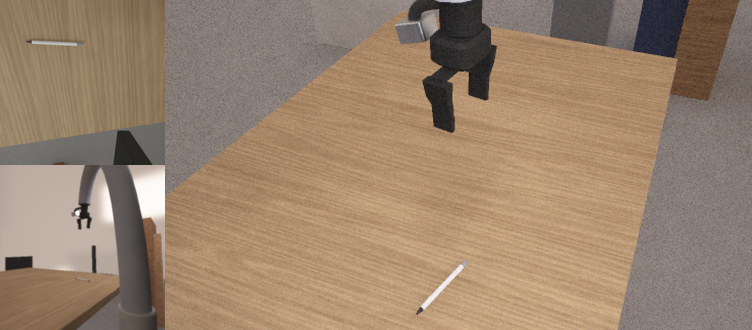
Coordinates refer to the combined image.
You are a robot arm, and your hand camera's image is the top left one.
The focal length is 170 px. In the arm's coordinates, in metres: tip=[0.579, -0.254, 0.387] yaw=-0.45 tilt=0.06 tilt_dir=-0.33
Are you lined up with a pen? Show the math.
Pen: at (55, 43)
Spot straight below the gripper: (56, 54)
Error right in the picture ≈ -0.003 m
Error up in the picture ≈ 0.025 m
Picture right, in the arm's axes = (cos(yaw), sin(yaw)) = (cos(-0.45), sin(-0.45)) = (0.900, -0.435)
Picture up, in the arm's axes = (-sin(yaw), cos(yaw)) = (0.435, 0.900)
Move = error right * picture right + error up * picture up = -0.003 * (0.900, -0.435) + 0.025 * (0.435, 0.900) = (0.008, 0.024) m
Target = tip + move = (0.579, -0.254) + (0.008, 0.024) = (0.587, -0.230) m
Length of the move = sqrt(0.008^2 + 0.024^2) = 0.025 m
Lined up (within 0.02 m)? 0.025 >= 0.02, so no
